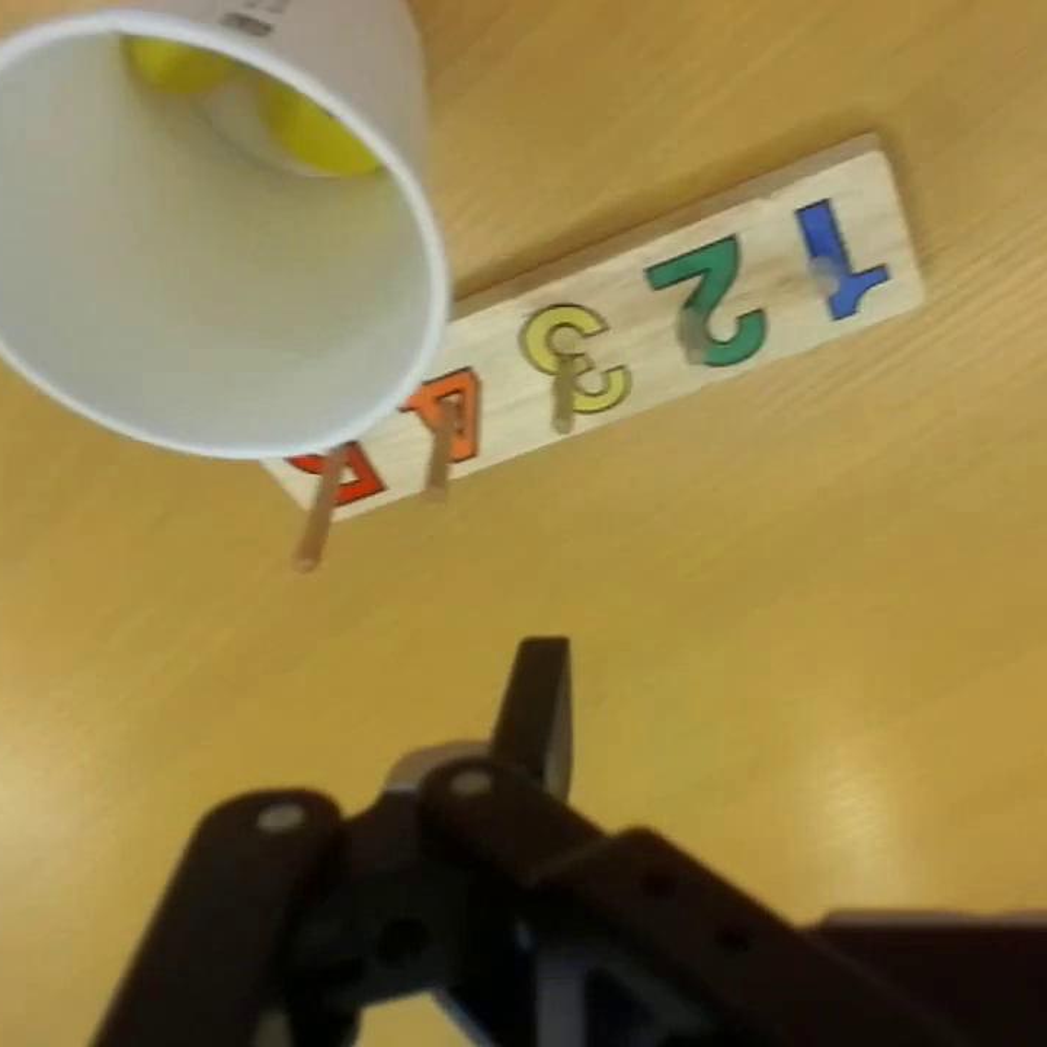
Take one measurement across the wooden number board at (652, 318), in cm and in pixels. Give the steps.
Actual size ≈ 21.6 cm
Endpoints: (273, 476), (904, 214)
Apparent size = √((904 - 273)² + (476 - 214)²) = 683 px
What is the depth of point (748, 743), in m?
0.500
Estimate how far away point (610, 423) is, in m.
0.362
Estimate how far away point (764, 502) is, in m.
0.391
